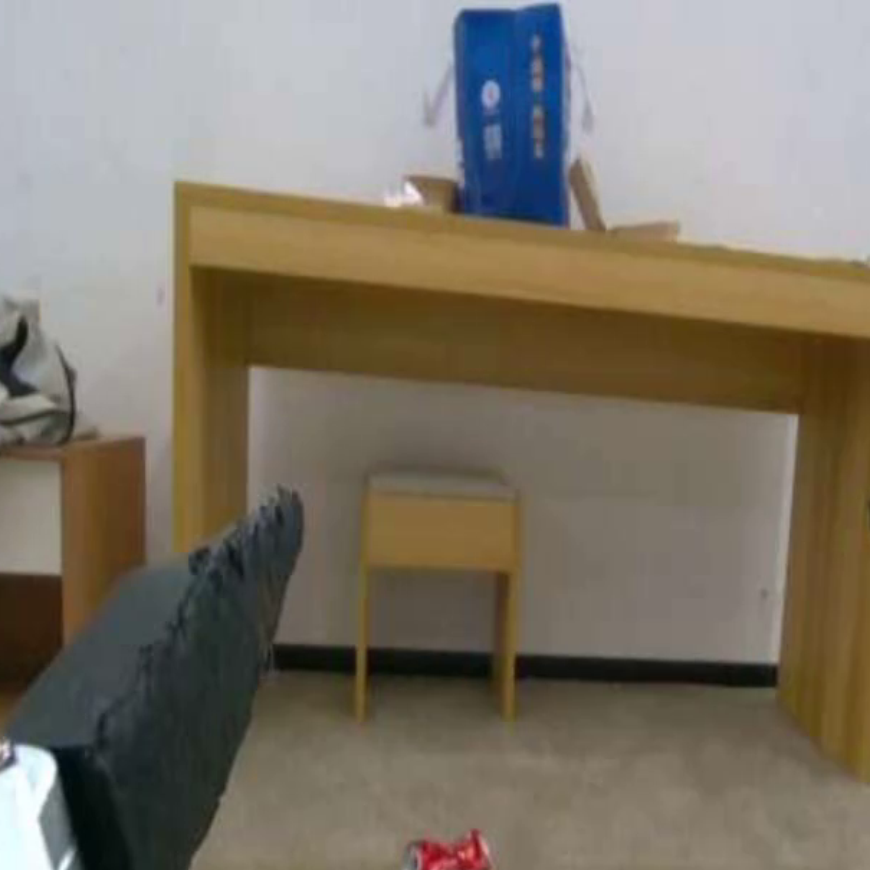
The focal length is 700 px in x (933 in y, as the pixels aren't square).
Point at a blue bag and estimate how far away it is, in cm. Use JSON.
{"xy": [512, 115], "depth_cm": 131.2}
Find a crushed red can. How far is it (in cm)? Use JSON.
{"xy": [447, 862], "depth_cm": 102.6}
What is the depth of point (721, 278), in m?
1.348
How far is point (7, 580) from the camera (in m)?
1.400
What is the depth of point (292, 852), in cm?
107.7
